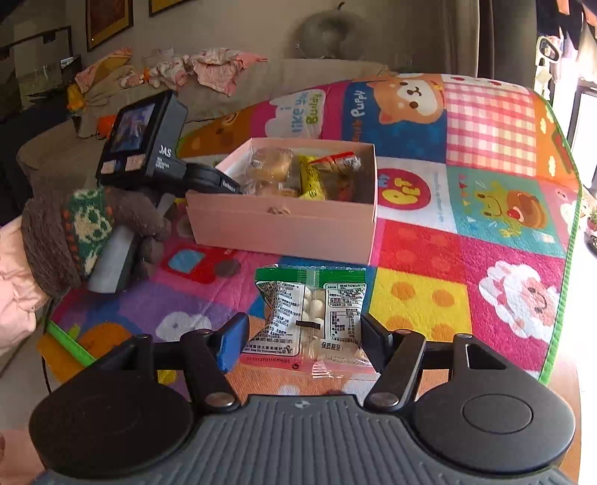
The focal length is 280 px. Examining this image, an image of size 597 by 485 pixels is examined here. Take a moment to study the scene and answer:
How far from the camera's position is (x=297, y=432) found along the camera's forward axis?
1.81 inches

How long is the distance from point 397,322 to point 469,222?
0.22m

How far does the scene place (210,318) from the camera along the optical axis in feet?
0.74

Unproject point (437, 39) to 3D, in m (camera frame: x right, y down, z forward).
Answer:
(0.597, -0.937, 0.849)

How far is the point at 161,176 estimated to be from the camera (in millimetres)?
206

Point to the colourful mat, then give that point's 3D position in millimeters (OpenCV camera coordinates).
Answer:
[466,231], at (221, -27, 325)

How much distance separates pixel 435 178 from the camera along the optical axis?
1.406 ft

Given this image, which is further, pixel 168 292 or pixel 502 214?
pixel 502 214

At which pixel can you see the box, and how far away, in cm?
[284, 228], 27.0 cm

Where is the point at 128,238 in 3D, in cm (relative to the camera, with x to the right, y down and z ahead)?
(-15.5, -1.2, 21.4)

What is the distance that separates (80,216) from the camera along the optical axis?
16.8cm

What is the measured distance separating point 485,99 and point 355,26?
2.860ft

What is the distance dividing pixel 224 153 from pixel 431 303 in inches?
20.46

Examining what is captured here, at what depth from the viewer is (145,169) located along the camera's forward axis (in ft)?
0.62

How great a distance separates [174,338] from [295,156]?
30.1 centimetres

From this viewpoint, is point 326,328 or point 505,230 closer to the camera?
point 326,328

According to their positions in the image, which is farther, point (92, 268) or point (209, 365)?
point (92, 268)

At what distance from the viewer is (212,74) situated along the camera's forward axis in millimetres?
1093

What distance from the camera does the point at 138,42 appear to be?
4.161ft
